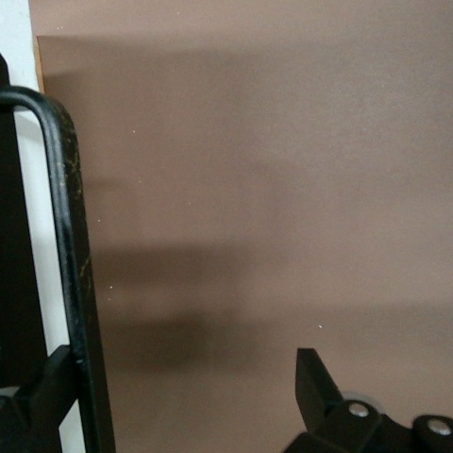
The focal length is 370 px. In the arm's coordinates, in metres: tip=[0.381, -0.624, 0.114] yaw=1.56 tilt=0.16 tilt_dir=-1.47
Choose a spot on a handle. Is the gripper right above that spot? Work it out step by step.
Handle: pixel (69, 245)
Going straight down, the gripper lands at: (225, 293)
Gap right in the image: about -0.033 m
Gap up in the image: about 0.061 m
Image right, in the arm's axes = (cos(yaw), sin(yaw)) = (cos(1.56), sin(1.56)) = (0.011, 1.000)
Image up, in the arm's axes = (-sin(yaw), cos(yaw)) = (-1.000, 0.011)
Move = gap right * image right + gap up * image up = -0.033 * (0.011, 1.000) + 0.061 * (-1.000, 0.011) = (-0.061, -0.032) m
Target = tip + move = (0.381, -0.624) + (-0.061, -0.032) = (0.320, -0.656) m
Distance to move = sqrt((-0.061)^2 + (-0.032)^2) = 0.069 m
Lined up (within 0.02 m)? 0.069 >= 0.02, so no
